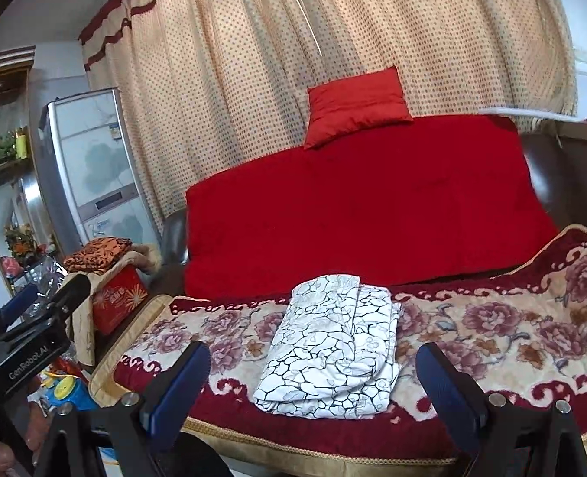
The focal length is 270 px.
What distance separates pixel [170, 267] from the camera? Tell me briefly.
1250 millimeters.
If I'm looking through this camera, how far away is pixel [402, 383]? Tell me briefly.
Around 388 millimeters.
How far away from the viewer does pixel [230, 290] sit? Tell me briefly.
Approximately 986 millimeters.
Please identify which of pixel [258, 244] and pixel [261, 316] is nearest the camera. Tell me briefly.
The closer one is pixel [261, 316].
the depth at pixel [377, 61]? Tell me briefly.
Somewhere near 989 millimeters.
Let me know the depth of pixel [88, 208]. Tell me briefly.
It's about 1158 millimeters away.
